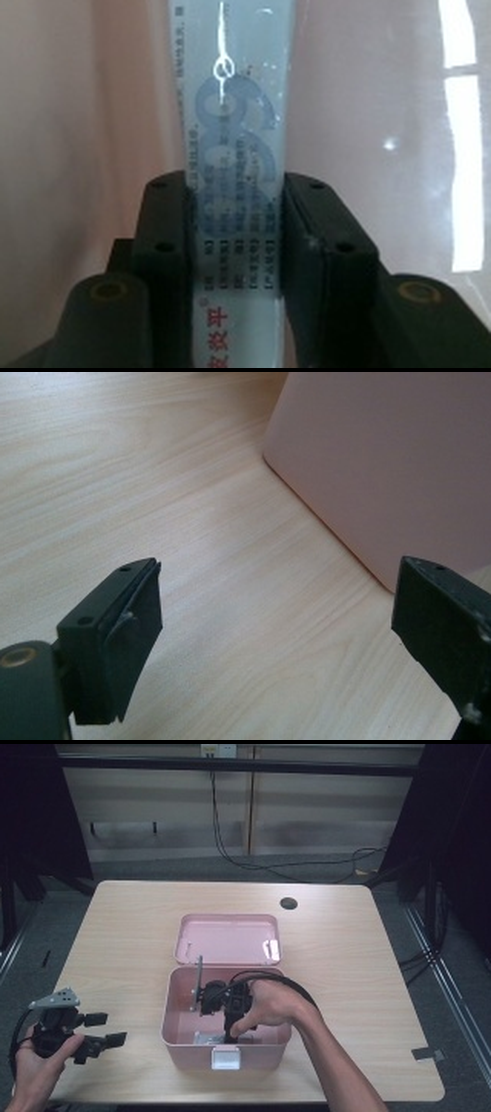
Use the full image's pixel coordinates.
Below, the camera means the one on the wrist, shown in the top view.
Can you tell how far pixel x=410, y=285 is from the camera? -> 7.6 cm
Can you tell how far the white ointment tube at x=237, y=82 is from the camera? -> 9.0 cm
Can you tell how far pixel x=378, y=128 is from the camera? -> 15.2 cm
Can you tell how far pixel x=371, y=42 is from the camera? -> 14.7 cm
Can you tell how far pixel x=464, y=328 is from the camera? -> 6.6 cm
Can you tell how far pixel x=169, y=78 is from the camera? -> 15.8 cm
